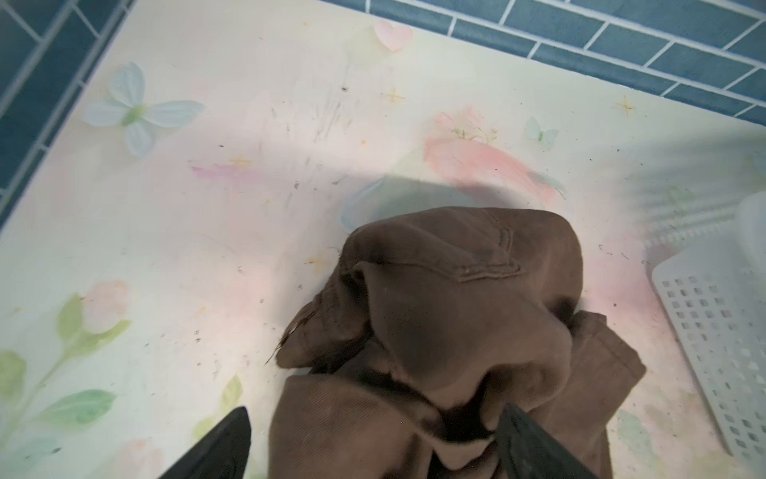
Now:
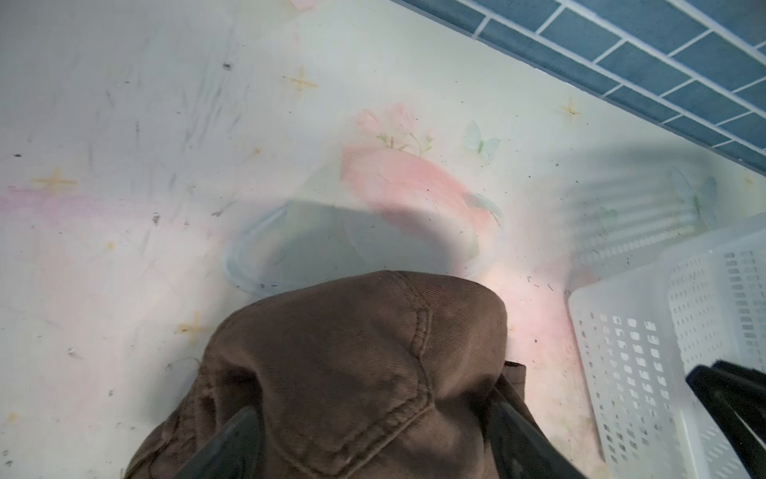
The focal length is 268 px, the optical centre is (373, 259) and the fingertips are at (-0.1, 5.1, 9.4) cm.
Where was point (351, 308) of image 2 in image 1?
[451, 214]
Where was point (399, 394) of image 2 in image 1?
[496, 258]
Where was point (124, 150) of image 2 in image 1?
[280, 142]
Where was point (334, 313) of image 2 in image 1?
[439, 215]
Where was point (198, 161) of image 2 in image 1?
[324, 149]
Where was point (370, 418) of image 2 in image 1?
[477, 261]
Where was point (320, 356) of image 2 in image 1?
[434, 230]
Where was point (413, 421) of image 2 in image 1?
[509, 276]
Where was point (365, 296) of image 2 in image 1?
[460, 211]
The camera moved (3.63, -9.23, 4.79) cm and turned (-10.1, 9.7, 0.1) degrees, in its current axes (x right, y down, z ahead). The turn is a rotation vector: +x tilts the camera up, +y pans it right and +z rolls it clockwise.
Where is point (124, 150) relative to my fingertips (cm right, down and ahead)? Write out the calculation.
Same point in image 1: (280, 142)
Lens distortion: small
With the camera's turn undone = (280, 142) rotated by (10.1, -9.7, -0.1) degrees = (211, 67)
Shift in x = 211 - 124 = 87 px
Pixels from centre = 211 - 373 = -162 px
Depth = (focal length · move right - pixels from centre · move ahead) / shift = (268 · 3.63 - (-162) · 4.79) / 87 = (972.84 - (-775.98)) / 87 = 1748.82 / 87 = 20.1 cm
Right of the camera ≈ -18.6 cm
Down from the camera ≈ -7.7 cm
From the fingertips = (right, down, depth) - fingertips = (-18.6, -7.7, 20.1) - (-0.1, 5.1, 9.4) = (-18.5, -12.8, 10.7) cm
Between the fingers? no
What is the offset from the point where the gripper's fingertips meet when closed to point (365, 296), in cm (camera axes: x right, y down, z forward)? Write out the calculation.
Same point in image 1: (460, 211)
Lens distortion: small
With the camera's turn undone = (460, 211) rotated by (10.1, -9.7, -0.1) degrees = (415, 163)
Shift in y = 163 - 296 = -133 px
Pixels from centre = 163 - 259 = -96 px
Depth = (focal length · move down - pixels from centre · move ahead) / shift = (268 · (-9.23) - (-96) · 4.79) / (-133) = (-2473.64 - (-459.84)) / (-133) = -2013.8 / (-133) = 15.1 cm
Right of the camera = (x - centre x) · depth / focal length = (365 - 373) · 15.1 / 268 = -0.5 cm
Down from the camera = (y - centre y) · depth / focal length = (296 - 259) · 15.1 / 268 = 2.1 cm
From the fingertips = (right, down, depth) - fingertips = (-0.5, 2.1, 15.1) - (-0.1, 5.1, 9.4) = (-0.4, -3.0, 5.7) cm
Between the fingers? no
